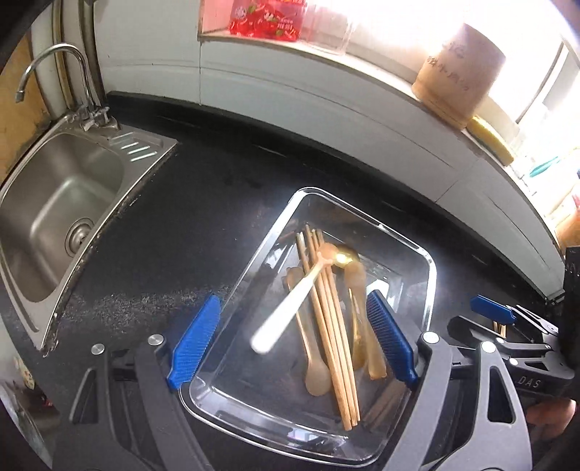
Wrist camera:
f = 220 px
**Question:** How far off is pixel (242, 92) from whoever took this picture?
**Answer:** The depth is 0.285 m.

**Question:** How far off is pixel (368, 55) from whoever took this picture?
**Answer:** The depth is 0.240 m.

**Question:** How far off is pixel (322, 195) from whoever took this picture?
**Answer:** The depth is 0.260 m.

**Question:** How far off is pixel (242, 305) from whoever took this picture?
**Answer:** The depth is 0.211 m.

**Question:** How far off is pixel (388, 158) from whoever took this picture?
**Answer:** The depth is 0.295 m.

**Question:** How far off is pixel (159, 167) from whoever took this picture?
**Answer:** The depth is 0.284 m.

